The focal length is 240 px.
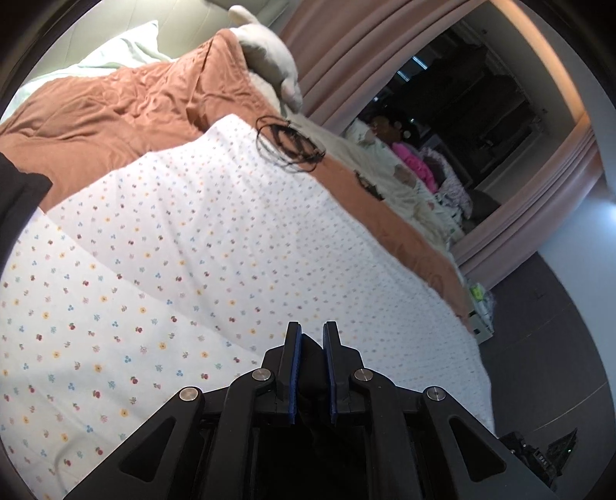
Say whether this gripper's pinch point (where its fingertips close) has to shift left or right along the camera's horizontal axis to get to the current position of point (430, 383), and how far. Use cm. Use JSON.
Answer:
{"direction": "right", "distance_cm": 29.6}

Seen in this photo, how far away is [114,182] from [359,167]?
0.961m

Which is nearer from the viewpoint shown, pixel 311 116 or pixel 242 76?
pixel 242 76

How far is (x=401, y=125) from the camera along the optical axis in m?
1.708

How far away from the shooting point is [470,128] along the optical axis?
128.8cm

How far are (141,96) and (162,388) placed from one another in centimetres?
68.3

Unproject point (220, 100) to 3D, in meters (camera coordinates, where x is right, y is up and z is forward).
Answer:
(-0.244, 0.451, 0.496)

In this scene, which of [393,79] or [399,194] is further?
[393,79]

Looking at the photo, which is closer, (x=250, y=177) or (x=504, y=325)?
(x=250, y=177)

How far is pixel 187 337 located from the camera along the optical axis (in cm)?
23.7

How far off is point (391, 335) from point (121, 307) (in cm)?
50.6

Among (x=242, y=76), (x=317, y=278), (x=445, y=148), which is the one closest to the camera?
(x=317, y=278)

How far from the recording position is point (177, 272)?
0.278 metres

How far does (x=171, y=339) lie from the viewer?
0.221 m

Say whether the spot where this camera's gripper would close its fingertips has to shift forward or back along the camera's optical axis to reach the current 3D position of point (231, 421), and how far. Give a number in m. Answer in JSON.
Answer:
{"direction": "back", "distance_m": 0.080}

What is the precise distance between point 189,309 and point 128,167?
0.292m

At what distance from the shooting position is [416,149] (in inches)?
64.97

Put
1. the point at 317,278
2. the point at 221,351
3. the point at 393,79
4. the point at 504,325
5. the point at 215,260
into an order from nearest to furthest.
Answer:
the point at 221,351 < the point at 215,260 < the point at 317,278 < the point at 504,325 < the point at 393,79

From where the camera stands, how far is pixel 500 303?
1.547 metres

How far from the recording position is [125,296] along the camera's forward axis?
0.210 m

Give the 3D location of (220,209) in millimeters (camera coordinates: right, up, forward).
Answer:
(-164, 104, 406)

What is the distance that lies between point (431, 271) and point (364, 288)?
0.389 meters

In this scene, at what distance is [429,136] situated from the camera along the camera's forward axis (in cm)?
197.4

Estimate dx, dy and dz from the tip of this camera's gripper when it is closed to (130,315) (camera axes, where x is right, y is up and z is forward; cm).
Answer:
(-19.8, -2.0, 7.1)

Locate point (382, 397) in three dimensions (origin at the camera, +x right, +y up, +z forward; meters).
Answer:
(0.022, -0.040, 0.061)

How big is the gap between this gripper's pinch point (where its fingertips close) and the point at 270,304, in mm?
231

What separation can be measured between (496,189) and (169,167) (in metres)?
2.781
